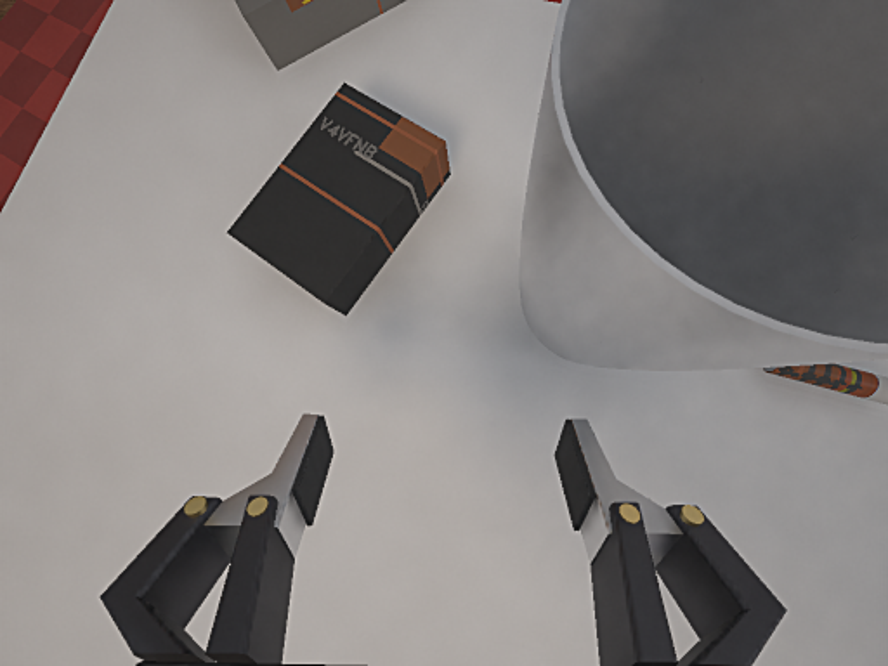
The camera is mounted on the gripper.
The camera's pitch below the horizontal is 79°.
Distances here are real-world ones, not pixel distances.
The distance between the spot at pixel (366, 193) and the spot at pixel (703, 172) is 12.5 cm.
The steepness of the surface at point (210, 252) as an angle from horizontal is 0°.
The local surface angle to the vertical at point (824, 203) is 3°.
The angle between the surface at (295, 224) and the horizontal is 0°.
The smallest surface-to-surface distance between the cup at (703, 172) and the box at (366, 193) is 5.4 cm.
